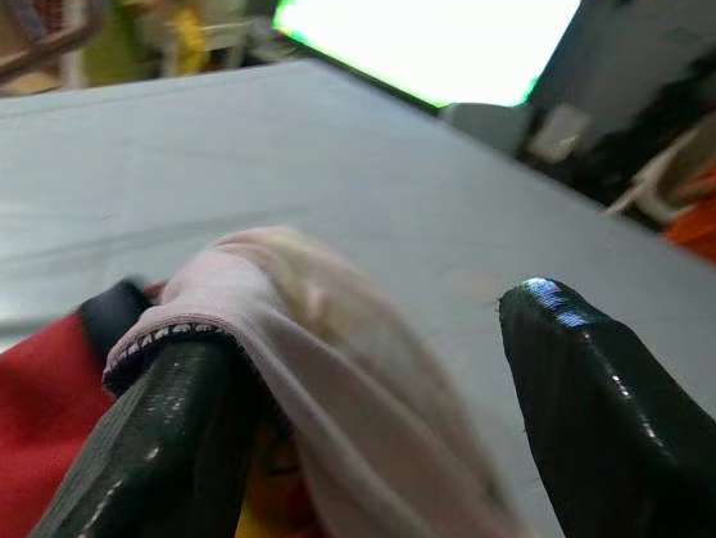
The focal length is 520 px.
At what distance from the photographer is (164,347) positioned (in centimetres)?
7.0

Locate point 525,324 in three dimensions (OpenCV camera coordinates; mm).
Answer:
(30, 10, 93)

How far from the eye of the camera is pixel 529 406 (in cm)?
9.2

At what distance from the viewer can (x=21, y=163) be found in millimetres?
325

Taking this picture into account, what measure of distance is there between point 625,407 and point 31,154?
379mm

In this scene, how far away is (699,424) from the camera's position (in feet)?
0.202

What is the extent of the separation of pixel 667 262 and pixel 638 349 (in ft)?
2.763

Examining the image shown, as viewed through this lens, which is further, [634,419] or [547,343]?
[547,343]

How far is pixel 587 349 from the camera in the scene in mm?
72

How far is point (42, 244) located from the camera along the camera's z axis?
0.915 ft

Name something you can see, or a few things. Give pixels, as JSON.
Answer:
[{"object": "pink fabric", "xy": [322, 338]}]

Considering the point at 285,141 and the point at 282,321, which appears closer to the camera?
the point at 282,321

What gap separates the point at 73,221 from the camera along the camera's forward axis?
0.304m

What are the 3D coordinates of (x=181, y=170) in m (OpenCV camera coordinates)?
(-0.135, -0.076, 0.397)

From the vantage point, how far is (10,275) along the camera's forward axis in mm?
255

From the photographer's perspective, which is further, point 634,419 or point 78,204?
point 78,204

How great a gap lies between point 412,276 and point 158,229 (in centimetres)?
18.8

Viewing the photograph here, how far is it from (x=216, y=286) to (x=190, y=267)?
2.1 centimetres
